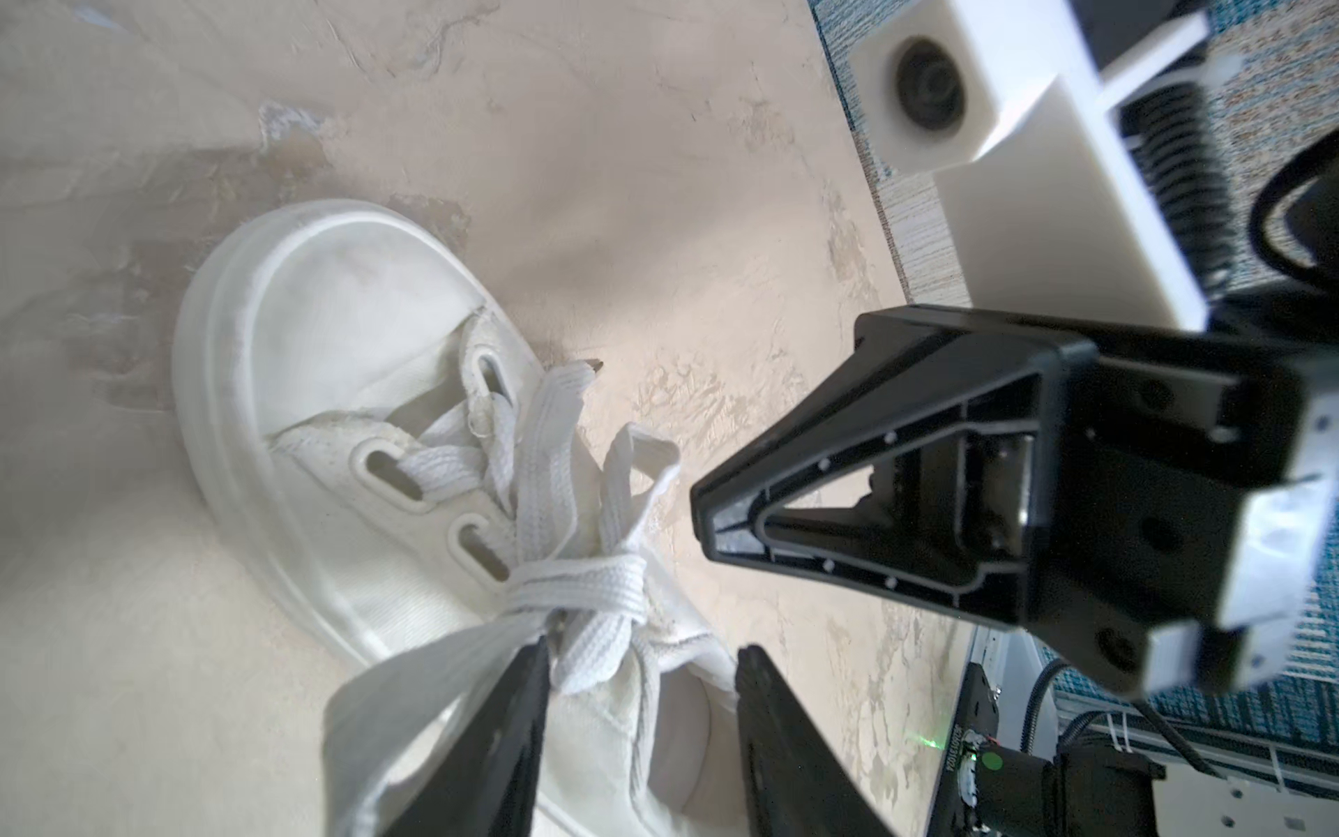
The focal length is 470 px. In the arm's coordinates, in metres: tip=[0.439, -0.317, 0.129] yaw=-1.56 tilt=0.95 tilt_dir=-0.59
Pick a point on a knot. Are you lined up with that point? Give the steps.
Knot: pixel (597, 588)
Spot straight below the gripper: (584, 658)
Gap right in the image ≈ 0.002 m
Gap up in the image ≈ 0.015 m
Image right, in the arm's axes = (cos(yaw), sin(yaw)) = (cos(-1.56), sin(-1.56)) = (0.011, -1.000)
Image up, in the arm's axes = (-sin(yaw), cos(yaw)) = (1.000, 0.011)
Move = gap right · image right + gap up · image up = 0.002 · (0.011, -1.000) + 0.015 · (1.000, 0.011) = (0.015, -0.002) m
Target = tip + move = (0.439, -0.317) + (0.015, -0.002) = (0.454, -0.319) m
Length of the move = √(0.015² + (-0.002)²) = 0.015 m
Lined up (within 0.02 m)? 0.015 < 0.02, so yes
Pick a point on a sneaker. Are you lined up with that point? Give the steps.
Sneaker: pixel (411, 495)
Spot straight below the gripper: (584, 658)
Gap right in the image ≈ -0.033 m
Gap up in the image ≈ 0.036 m
Image right, in the arm's axes = (cos(yaw), sin(yaw)) = (cos(-1.56), sin(-1.56)) = (0.011, -1.000)
Image up, in the arm's axes = (-sin(yaw), cos(yaw)) = (1.000, 0.011)
Move = gap right · image right + gap up · image up = -0.033 · (0.011, -1.000) + 0.036 · (1.000, 0.011) = (0.036, 0.033) m
Target = tip + move = (0.439, -0.317) + (0.036, 0.033) = (0.475, -0.284) m
Length of the move = √(0.036² + 0.033²) = 0.049 m
Lined up (within 0.02 m)? 0.049 ≥ 0.02, so no
